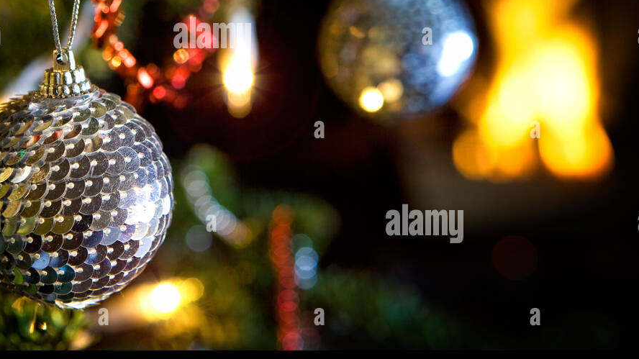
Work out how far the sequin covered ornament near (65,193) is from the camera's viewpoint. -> 214 millimetres
